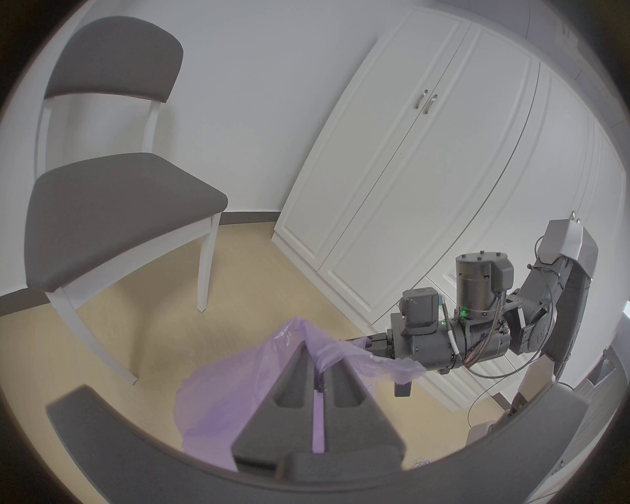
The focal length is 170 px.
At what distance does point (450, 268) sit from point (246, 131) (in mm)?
1091

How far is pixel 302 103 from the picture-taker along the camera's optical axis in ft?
2.495

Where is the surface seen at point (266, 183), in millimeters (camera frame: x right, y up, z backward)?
(-305, 445, -1026)

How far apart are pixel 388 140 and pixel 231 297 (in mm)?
921

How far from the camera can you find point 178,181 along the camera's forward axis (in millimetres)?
293

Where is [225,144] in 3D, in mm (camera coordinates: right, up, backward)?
(-419, 513, -661)

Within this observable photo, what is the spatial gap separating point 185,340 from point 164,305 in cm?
15.4

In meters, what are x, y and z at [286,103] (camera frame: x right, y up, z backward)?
(-0.145, 0.785, -0.707)

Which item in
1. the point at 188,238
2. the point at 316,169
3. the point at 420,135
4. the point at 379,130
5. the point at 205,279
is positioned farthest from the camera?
the point at 316,169

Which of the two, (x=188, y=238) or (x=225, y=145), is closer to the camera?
(x=188, y=238)

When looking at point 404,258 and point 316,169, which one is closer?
point 404,258

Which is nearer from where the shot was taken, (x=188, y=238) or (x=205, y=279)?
(x=188, y=238)

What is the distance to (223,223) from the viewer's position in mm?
970

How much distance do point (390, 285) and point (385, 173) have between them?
48.4 cm

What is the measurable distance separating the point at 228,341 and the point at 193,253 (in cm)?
45.1

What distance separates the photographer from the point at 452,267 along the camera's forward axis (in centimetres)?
55.4

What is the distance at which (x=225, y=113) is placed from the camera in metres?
0.555

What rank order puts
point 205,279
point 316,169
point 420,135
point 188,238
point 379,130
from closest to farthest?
point 188,238 < point 205,279 < point 420,135 < point 379,130 < point 316,169

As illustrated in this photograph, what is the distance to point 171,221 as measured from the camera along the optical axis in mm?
213

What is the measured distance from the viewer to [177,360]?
0.365 m

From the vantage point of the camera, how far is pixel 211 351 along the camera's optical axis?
0.446 meters

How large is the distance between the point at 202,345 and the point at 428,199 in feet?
3.124

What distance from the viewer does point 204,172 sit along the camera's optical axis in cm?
68.3
